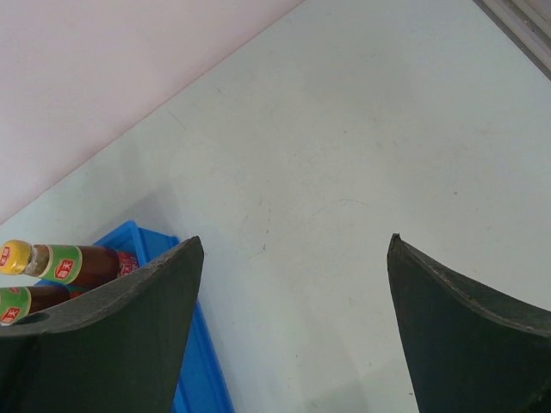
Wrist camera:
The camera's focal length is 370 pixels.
Q: Left or right of the claw is the blue tray at 201,393?
A: left
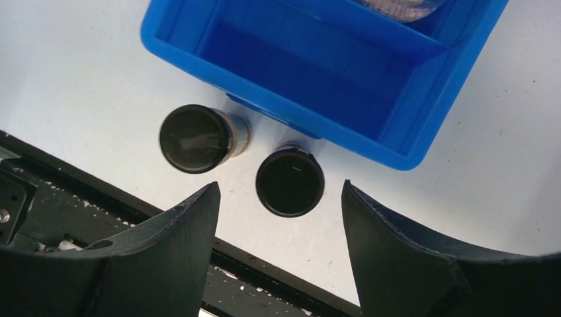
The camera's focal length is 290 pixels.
Q: Left or right of the claw is the black-lidded jar at 205,135?
A: left
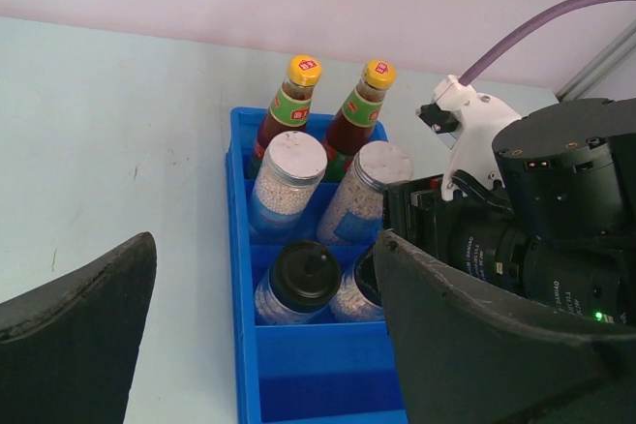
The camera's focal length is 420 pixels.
Q: Left or right of the claw is the black-lidded jar at 296,288?
A: right
